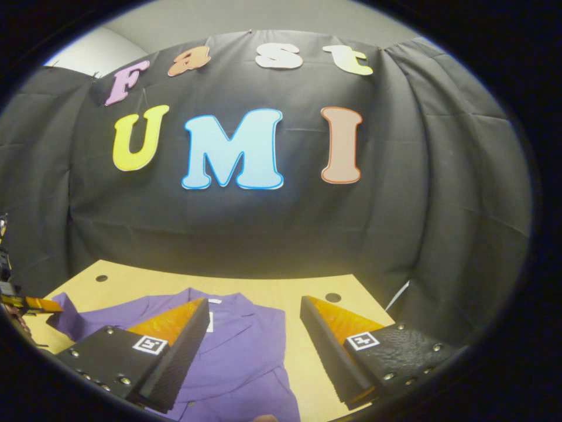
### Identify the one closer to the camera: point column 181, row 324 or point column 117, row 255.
point column 181, row 324

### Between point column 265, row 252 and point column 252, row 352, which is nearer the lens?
point column 252, row 352

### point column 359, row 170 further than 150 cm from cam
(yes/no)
no

